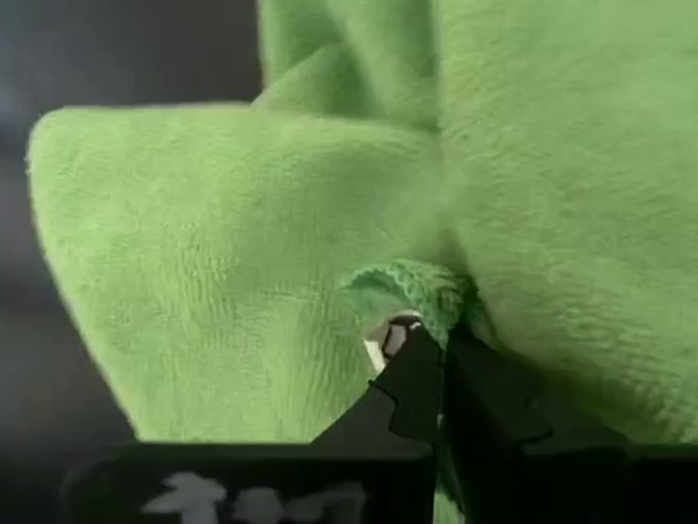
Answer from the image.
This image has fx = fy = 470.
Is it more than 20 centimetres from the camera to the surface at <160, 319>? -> No
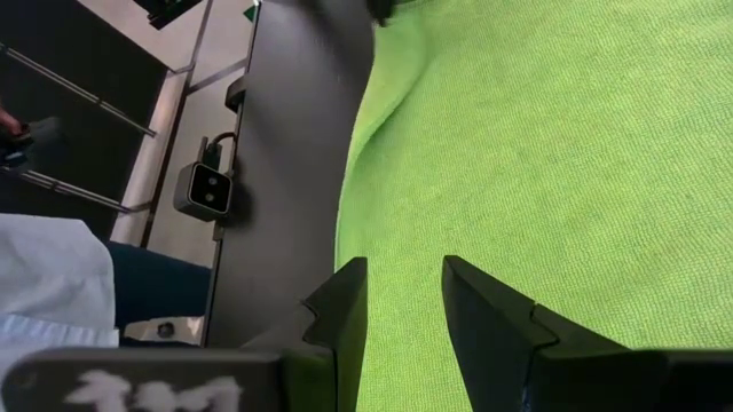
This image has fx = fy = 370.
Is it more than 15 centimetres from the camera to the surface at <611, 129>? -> Yes
